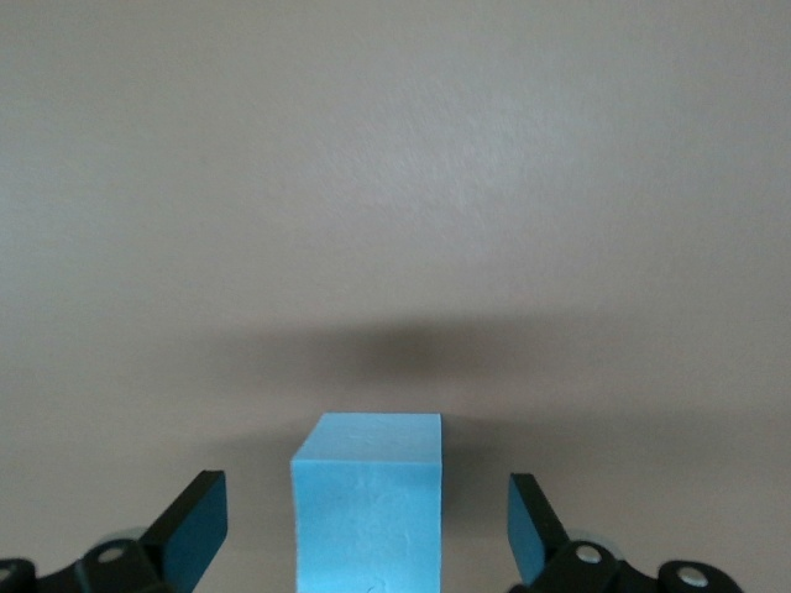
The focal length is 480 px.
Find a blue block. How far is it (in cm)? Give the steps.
Location: (366, 470)
Opposite edges: (294, 502), (440, 502)
Span in the image = 440 - 294 = 146 px
True span ≈ 5.4 cm
Depth = focal length × true span / span in the image = 480 × 5.4 / 146 = 17.8 cm
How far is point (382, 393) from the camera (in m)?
0.236
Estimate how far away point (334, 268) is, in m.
0.230
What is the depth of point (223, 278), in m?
0.234
